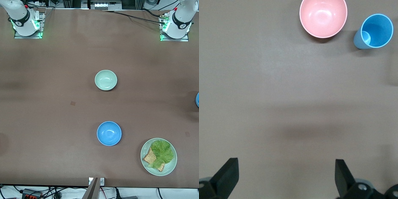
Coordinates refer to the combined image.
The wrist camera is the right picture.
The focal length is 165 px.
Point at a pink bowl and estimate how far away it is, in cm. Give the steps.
Location: (323, 17)
Endpoints: (299, 19), (346, 19)
Size in pixels = 346 − 299 = 47 px
Actual size ≈ 13.3 cm
Depth = focal length × actual size ÷ size in pixels = 165 × 13.3 ÷ 47 = 46.7 cm
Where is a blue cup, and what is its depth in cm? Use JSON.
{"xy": [374, 32], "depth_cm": 48.3}
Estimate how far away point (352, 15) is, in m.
0.51
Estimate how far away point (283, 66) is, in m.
0.54
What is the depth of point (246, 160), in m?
0.59
